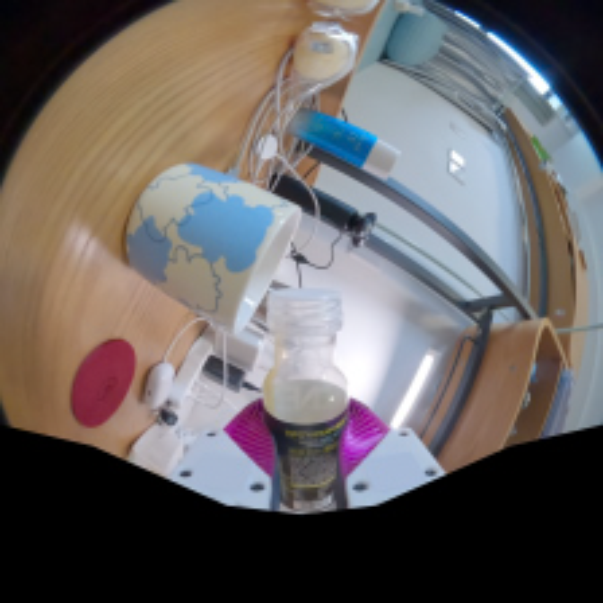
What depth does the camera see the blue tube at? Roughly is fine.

21 centimeters

